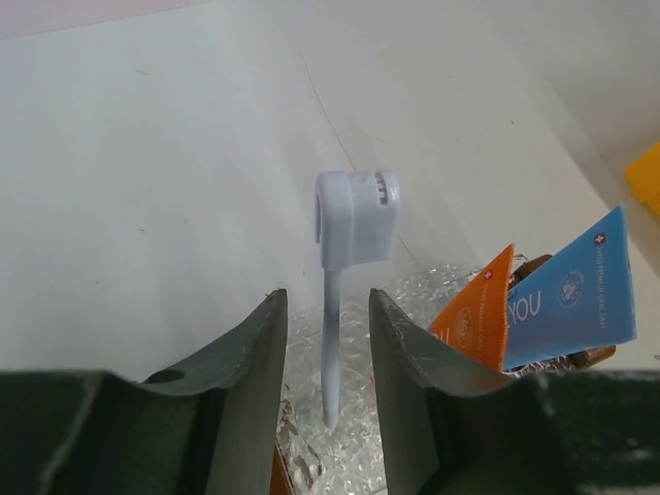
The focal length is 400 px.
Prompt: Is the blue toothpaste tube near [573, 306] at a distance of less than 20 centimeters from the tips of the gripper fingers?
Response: Yes.

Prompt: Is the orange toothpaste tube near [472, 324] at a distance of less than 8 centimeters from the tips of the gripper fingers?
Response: Yes.

